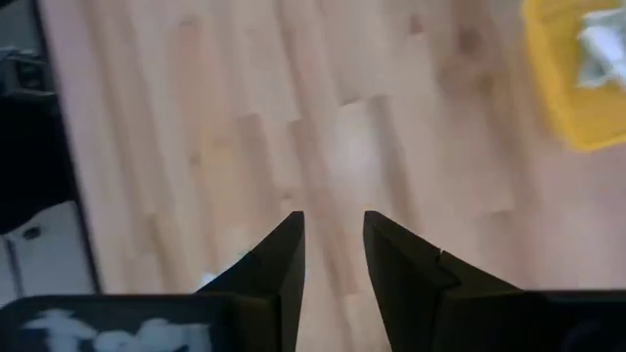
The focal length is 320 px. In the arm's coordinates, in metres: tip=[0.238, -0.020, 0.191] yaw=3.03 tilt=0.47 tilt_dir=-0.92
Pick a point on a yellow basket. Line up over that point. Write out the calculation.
Yellow basket: at (585, 110)
Where the gripper would land: (394, 191)
Offset right in the image ≈ 0.146 m
Offset up in the image ≈ 0.069 m
Image right, in the arm's axes = (cos(yaw), sin(yaw)) = (cos(3.03), sin(3.03)) = (-0.994, 0.111)
Image up, in the arm's axes = (-sin(yaw), cos(yaw)) = (-0.111, -0.994)
Move = offset right * image right + offset up * image up = 0.146 * (-0.994, 0.111) + 0.069 * (-0.111, -0.994) = (-0.153, -0.052) m
Target = tip + move = (0.238, -0.020) + (-0.153, -0.052) = (0.085, -0.072) m
Distance to move = sqrt((-0.153)^2 + (-0.052)^2) = 0.162 m
Lined up to begin with (within 0.02 m)? 0.162 >= 0.02, so no
